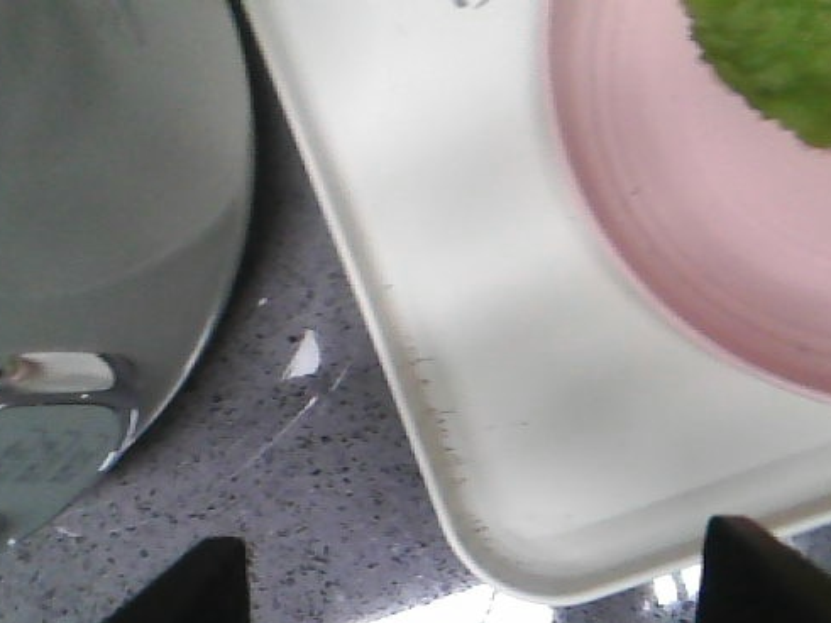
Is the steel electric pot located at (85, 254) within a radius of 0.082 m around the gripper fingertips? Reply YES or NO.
NO
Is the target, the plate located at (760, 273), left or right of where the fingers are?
Confirmed: right.
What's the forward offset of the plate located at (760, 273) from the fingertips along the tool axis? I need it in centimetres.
I'd say 14.2 cm.
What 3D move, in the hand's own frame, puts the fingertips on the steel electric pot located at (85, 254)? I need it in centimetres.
It's 8.3 cm to the left, 2.8 cm up and 8.2 cm forward in the gripper's frame.
